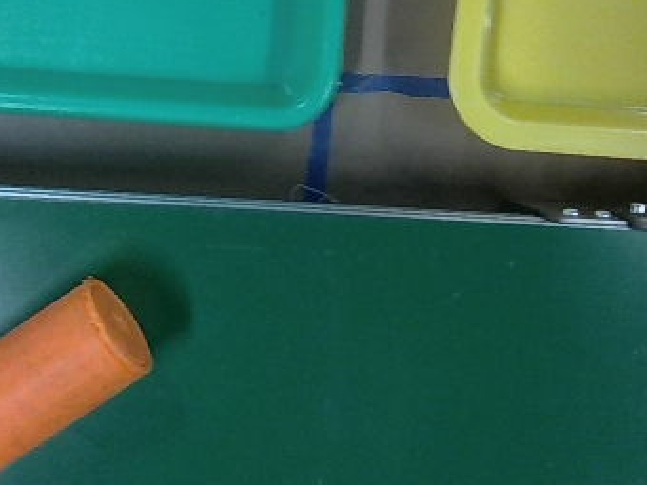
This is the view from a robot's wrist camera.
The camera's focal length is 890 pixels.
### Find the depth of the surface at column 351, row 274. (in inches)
15.2 in

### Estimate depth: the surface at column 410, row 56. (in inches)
17.3 in

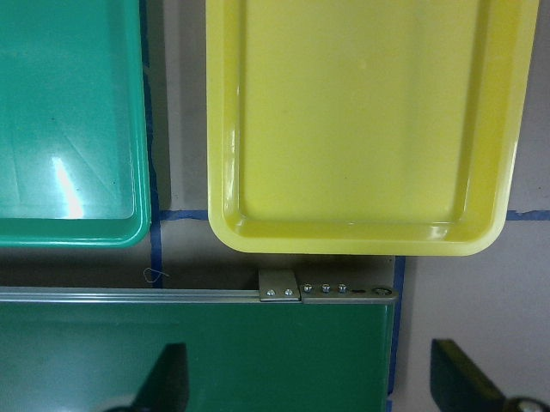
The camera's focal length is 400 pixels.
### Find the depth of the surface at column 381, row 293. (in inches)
13.1 in

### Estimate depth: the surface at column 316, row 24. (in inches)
13.3 in

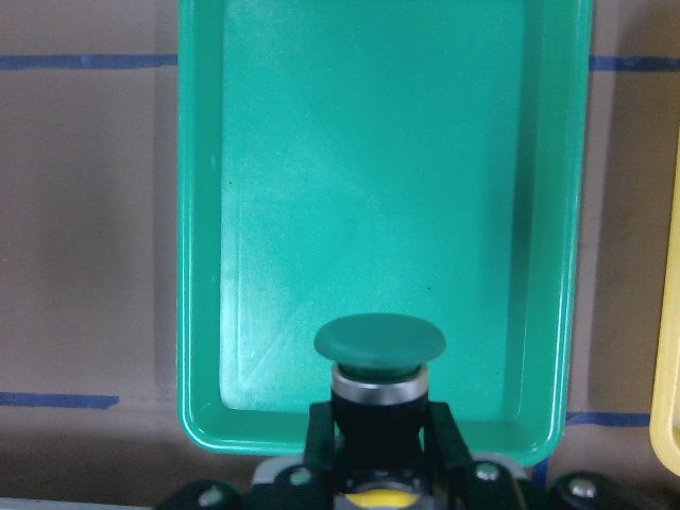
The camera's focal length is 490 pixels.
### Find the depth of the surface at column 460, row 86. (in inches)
12.7 in

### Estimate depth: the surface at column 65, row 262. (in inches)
13.7 in

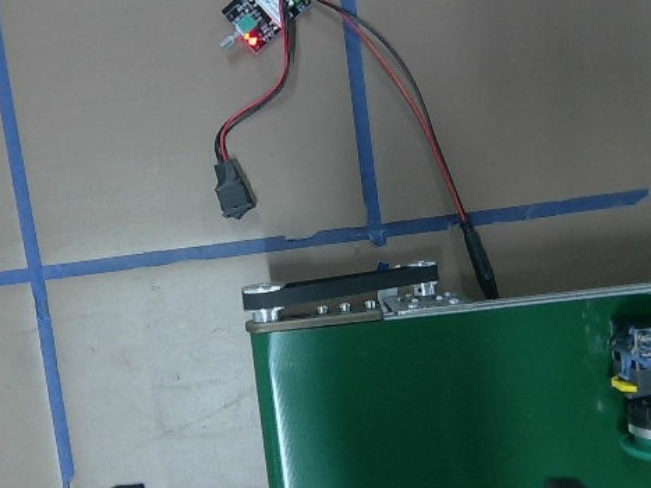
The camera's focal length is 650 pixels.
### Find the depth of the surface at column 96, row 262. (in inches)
17.5 in

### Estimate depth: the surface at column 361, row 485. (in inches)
15.1 in

